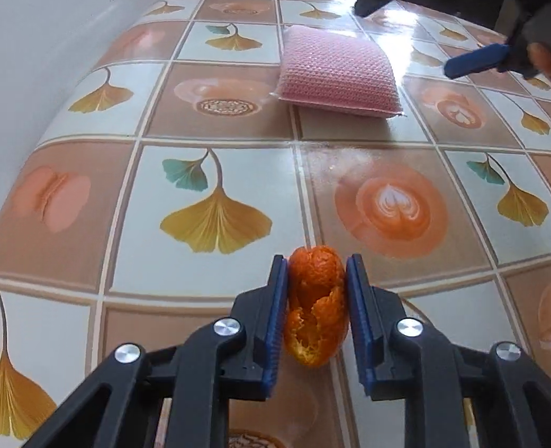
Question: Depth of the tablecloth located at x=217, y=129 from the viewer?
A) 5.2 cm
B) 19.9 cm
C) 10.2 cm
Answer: B

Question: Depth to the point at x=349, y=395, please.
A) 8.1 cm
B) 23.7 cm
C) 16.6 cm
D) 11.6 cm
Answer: D

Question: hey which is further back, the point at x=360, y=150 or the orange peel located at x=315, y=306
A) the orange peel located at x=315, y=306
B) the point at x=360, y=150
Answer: B

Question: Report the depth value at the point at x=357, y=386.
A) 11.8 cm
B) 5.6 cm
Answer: A

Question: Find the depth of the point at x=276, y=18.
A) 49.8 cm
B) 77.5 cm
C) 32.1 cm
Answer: C

